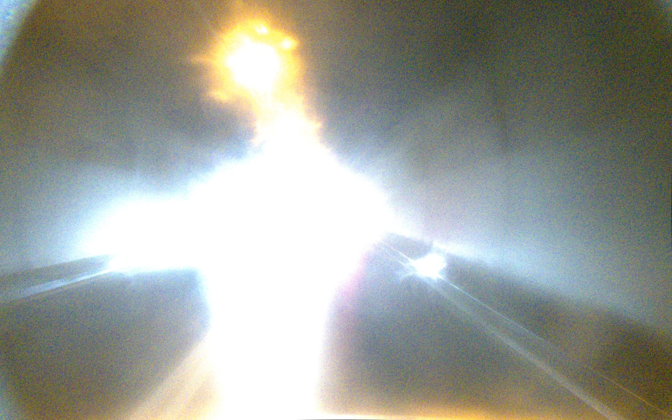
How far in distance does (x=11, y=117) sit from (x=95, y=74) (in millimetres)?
2894

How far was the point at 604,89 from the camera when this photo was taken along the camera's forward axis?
7.94m

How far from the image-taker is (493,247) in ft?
42.9

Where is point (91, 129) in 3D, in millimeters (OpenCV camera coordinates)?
(-6694, -1972, 15154)

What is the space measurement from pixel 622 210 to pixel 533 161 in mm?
3283

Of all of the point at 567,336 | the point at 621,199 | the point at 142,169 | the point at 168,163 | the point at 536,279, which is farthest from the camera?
the point at 168,163

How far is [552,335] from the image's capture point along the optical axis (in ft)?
21.1

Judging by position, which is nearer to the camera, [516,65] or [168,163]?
[516,65]

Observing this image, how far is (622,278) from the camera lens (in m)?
7.27

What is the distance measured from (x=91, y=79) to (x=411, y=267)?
9.42m

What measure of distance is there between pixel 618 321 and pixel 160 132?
17134 millimetres

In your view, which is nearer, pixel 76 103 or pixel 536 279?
pixel 536 279

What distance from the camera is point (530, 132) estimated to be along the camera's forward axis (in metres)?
10.8

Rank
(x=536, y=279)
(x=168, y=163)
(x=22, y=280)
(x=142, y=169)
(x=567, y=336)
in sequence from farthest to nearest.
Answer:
(x=168, y=163) > (x=142, y=169) > (x=22, y=280) > (x=536, y=279) > (x=567, y=336)

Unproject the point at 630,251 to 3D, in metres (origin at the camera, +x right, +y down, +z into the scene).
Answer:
(3.75, 0.55, 7.35)

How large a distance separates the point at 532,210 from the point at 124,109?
474 inches

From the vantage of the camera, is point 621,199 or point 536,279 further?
point 536,279

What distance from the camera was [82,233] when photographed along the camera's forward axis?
14.7 metres

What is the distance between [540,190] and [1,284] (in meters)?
10.1

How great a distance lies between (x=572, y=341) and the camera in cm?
610

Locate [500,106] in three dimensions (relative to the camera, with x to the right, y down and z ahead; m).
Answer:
(3.43, -2.06, 12.18)

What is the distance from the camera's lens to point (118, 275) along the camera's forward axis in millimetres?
12773

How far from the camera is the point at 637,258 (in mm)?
7193
